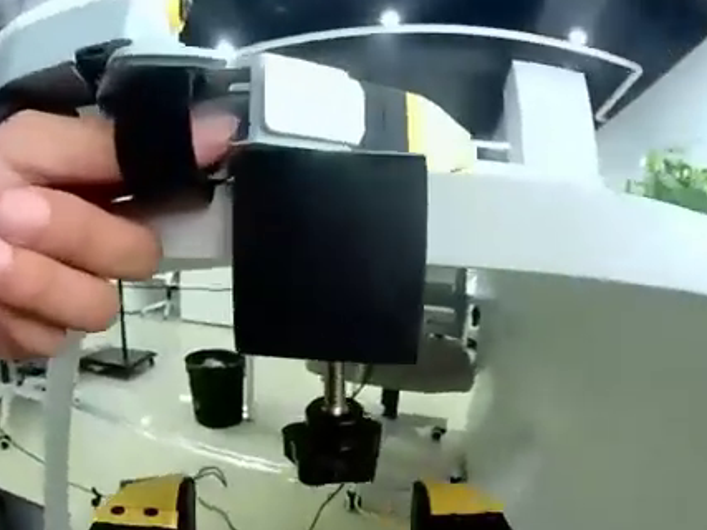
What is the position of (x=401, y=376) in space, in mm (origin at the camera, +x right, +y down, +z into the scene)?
(133, 294, 899)

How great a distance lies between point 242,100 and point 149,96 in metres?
0.026

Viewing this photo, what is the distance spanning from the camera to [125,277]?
0.088 m

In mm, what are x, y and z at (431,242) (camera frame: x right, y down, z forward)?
(19, -6, 86)

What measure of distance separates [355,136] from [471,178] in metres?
0.035

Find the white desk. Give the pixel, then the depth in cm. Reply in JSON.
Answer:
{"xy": [590, 245], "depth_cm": 7.6}

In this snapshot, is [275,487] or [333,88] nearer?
[333,88]

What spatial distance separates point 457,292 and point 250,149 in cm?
125.7

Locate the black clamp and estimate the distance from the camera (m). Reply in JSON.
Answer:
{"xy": [328, 254], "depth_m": 0.086}

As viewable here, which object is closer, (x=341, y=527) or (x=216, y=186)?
(x=216, y=186)

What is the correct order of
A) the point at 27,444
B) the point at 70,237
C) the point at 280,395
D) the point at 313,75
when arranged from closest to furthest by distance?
the point at 70,237
the point at 313,75
the point at 27,444
the point at 280,395

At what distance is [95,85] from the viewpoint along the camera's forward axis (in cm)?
7.5

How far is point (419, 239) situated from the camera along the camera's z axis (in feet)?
0.277

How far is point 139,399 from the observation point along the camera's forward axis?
1.352 metres

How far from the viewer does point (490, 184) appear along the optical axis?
0.082 m

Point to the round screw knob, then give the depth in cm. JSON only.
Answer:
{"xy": [331, 446], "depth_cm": 10.1}

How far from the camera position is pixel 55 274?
63mm

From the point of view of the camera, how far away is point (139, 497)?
0.067 m

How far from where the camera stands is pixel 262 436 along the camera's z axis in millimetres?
1196

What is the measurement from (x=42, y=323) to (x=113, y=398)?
5.801 feet
